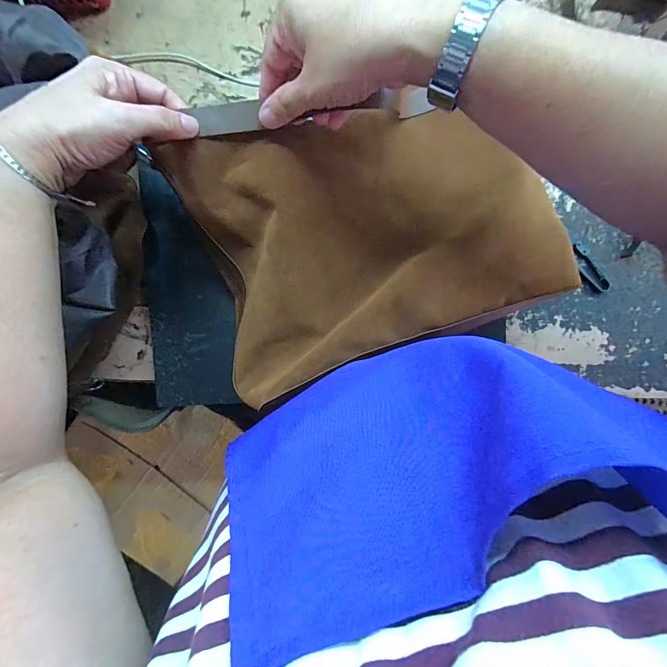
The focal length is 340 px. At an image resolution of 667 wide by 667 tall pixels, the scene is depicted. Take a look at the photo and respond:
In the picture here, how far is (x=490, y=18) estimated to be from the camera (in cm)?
16.4

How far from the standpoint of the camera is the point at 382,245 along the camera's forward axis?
32.7 centimetres

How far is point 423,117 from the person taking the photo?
0.303 m

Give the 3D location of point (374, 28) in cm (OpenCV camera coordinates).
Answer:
(2.2, -16.1, 18.0)

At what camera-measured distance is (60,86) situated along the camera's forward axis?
214 mm

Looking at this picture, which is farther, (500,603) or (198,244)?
(198,244)

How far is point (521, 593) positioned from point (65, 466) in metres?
0.271

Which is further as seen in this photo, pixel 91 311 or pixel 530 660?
pixel 91 311

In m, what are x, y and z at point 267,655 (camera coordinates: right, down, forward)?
(-0.026, 0.124, 0.131)

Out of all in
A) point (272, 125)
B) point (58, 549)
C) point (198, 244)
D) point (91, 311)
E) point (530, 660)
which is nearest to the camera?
point (530, 660)

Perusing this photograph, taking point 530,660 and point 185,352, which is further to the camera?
point 185,352

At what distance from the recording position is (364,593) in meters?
0.141

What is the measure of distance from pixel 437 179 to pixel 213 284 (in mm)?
259

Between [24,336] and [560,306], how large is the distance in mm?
502

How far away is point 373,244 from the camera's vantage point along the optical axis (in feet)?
1.067

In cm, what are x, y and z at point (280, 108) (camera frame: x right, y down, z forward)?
(-3.9, -16.3, 24.6)

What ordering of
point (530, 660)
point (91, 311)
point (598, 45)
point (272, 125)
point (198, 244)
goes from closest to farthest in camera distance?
point (530, 660) → point (598, 45) → point (272, 125) → point (91, 311) → point (198, 244)

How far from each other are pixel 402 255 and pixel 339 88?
15.6 cm

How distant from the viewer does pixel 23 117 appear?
20.3 centimetres

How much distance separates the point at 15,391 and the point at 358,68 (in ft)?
0.908

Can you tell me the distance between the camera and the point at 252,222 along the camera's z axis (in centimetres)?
30.3

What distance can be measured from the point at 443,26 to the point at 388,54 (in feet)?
0.095

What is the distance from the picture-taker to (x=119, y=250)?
375 mm
